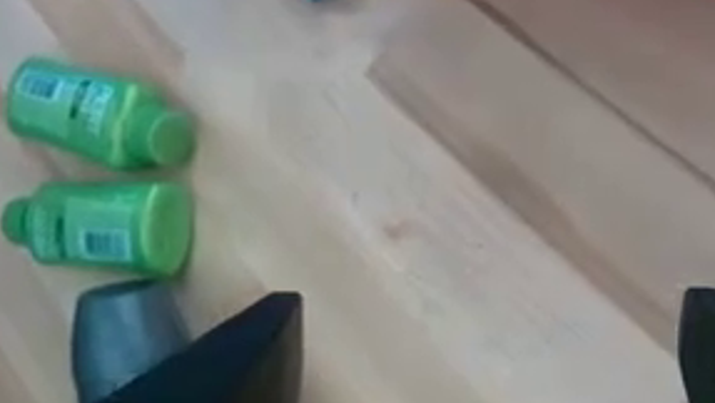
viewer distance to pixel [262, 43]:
32.4 cm
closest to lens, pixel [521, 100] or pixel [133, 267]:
pixel [521, 100]
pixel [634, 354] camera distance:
23.1 cm
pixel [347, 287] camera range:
29.2 cm
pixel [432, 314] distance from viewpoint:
27.1 cm
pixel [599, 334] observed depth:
23.7 cm
